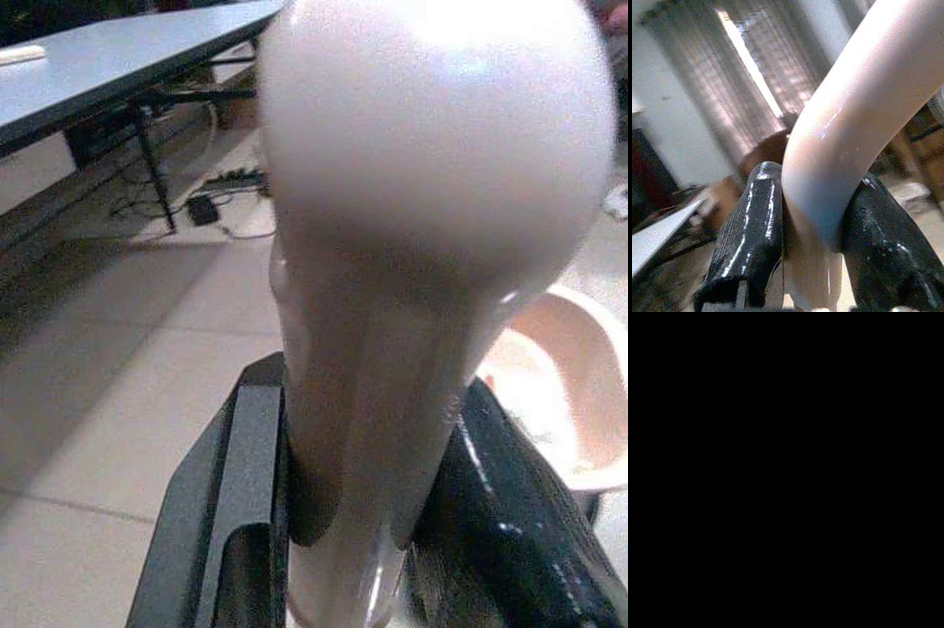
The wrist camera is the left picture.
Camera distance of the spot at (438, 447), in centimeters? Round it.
I'd say 6 centimeters.
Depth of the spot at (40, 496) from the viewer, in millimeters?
The camera is 954 millimeters from the spot at (40, 496).
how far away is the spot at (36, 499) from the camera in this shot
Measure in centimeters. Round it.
The camera is 95 centimeters from the spot at (36, 499).
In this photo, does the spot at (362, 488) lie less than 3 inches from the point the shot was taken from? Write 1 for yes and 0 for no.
1
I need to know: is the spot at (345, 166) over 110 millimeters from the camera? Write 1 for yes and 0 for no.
0
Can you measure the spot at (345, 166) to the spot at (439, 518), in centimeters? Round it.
About 4 centimeters apart.
